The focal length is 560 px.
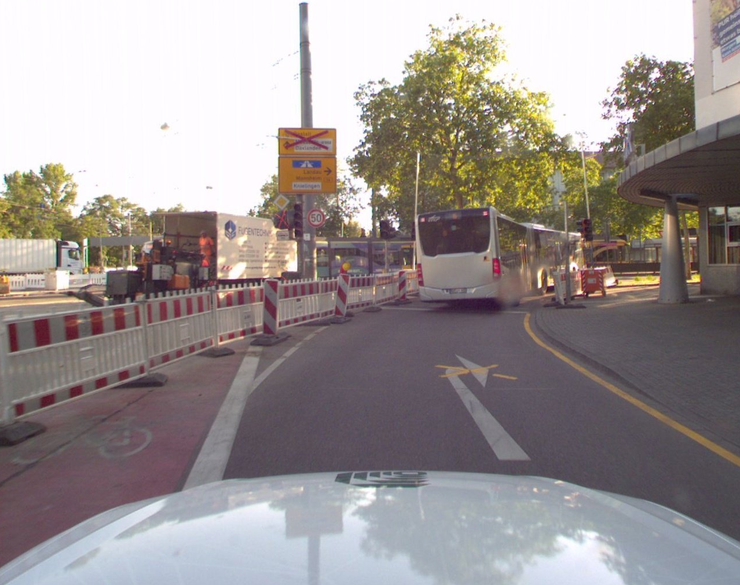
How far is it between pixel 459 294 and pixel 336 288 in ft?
12.4

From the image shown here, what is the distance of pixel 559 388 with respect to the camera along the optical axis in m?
6.86

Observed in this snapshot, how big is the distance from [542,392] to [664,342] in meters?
3.94

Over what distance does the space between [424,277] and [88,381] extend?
11.5 meters

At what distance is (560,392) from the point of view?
6.57 m

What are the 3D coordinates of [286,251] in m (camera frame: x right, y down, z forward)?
(-3.85, -1.89, 25.85)

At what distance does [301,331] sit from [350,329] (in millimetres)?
1052

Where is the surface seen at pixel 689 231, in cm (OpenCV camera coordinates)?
(1722, -328, 3004)

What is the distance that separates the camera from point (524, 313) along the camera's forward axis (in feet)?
54.3

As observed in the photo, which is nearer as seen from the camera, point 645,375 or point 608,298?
point 645,375

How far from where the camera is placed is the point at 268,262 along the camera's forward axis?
24.4 metres

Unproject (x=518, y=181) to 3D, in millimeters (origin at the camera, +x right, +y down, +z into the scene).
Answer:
(8387, -6238, 31381)

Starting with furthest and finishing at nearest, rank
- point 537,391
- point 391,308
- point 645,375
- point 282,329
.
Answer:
1. point 391,308
2. point 282,329
3. point 645,375
4. point 537,391

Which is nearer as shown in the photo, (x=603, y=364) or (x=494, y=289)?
(x=603, y=364)

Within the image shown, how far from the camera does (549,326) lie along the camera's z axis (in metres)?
12.2

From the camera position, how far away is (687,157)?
1016cm

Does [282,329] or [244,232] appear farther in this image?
[244,232]

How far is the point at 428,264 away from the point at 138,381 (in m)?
10.8

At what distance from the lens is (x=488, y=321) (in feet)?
47.4

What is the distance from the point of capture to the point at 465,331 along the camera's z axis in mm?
12225

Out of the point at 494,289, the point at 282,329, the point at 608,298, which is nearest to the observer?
the point at 282,329

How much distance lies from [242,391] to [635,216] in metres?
64.5

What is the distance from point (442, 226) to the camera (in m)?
16.3
